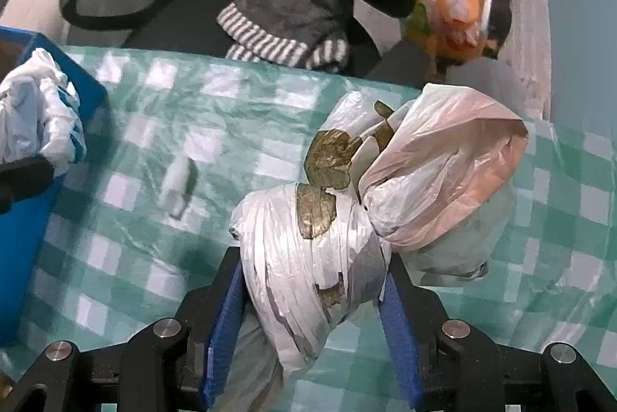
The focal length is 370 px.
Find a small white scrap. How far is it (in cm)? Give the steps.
Position in the image: (178, 191)
Opposite edges: (171, 216), (178, 155)
Size in the image = √((178 − 171)² + (216 − 155)²) = 61 px
Real size ≈ 5.1 cm
Distance = focal length × real size ÷ size in the image = 370 × 5.1 ÷ 61 = 30.9 cm
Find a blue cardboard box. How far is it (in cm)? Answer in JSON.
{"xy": [2, 258], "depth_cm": 24.9}
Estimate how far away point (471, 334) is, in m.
0.073
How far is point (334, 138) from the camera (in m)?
0.118
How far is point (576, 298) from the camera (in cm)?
23.1
